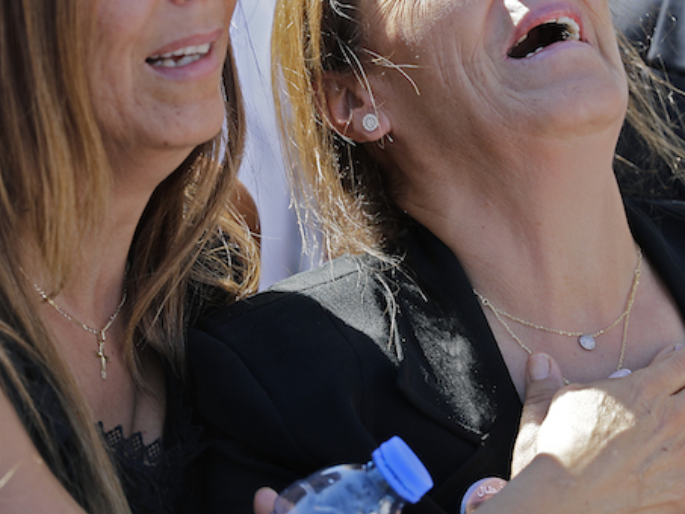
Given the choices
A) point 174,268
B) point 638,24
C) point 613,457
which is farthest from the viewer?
point 638,24

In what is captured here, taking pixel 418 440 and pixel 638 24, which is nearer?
pixel 418 440

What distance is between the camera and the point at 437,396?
212cm

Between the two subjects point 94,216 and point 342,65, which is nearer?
point 94,216

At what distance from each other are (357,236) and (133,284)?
1.38 ft

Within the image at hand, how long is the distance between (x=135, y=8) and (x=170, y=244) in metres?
0.47

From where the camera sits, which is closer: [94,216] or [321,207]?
[94,216]

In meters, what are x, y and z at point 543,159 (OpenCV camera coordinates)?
(0.32, -0.15, 2.17)

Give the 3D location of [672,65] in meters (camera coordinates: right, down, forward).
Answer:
(0.67, -0.39, 2.78)

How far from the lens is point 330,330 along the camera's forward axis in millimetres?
2159

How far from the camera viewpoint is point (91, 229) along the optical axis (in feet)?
6.77

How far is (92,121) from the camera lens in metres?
1.93

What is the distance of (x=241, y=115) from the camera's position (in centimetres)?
233

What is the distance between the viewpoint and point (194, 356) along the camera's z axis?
2139 mm

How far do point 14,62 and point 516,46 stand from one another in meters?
0.85

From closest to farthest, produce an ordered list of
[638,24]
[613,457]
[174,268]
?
[613,457]
[174,268]
[638,24]

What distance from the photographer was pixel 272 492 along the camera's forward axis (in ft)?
6.39

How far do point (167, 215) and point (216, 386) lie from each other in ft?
1.15

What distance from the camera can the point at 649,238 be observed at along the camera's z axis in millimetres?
2369

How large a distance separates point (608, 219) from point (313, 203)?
534mm

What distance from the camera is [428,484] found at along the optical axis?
1830 millimetres

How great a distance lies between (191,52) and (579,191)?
670mm

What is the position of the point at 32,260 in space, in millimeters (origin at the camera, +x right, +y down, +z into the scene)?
(-445, 5, 1995)
